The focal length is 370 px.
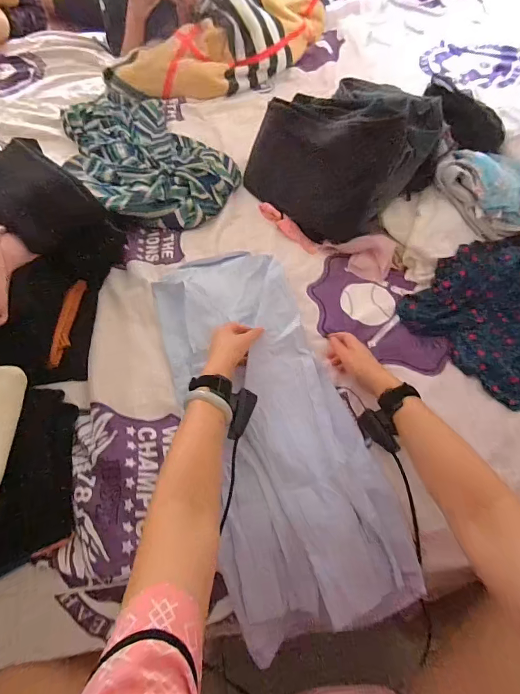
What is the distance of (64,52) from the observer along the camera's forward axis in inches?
47.71

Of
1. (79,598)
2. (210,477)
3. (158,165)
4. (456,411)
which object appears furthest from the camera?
(158,165)

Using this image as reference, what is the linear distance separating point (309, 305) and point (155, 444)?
37.1cm

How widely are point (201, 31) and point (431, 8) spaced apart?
0.818 m

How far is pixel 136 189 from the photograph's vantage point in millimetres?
820

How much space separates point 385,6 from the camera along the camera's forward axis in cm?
127.7

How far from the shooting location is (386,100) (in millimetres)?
706

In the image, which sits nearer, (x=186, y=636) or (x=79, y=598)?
(x=186, y=636)

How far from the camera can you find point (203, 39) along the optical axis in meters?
1.040

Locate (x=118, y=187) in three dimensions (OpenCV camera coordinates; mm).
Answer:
(-312, -350, 818)

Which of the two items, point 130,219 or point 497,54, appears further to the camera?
point 497,54

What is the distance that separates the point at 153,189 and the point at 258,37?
0.629 meters

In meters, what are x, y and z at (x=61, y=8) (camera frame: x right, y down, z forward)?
(-0.764, -1.298, 1.431)

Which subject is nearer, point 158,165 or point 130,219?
point 130,219

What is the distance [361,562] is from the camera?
485mm

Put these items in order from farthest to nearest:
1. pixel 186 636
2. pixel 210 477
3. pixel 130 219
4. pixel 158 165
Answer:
1. pixel 158 165
2. pixel 130 219
3. pixel 210 477
4. pixel 186 636

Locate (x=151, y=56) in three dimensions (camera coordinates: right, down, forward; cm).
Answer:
(-30.0, -80.1, 102.6)

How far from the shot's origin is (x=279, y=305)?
661mm

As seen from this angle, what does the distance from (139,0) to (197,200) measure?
646 mm

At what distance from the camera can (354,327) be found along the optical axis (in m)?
0.684

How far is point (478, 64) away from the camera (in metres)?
1.100

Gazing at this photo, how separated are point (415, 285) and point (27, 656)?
2.804ft

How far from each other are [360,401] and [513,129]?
707mm
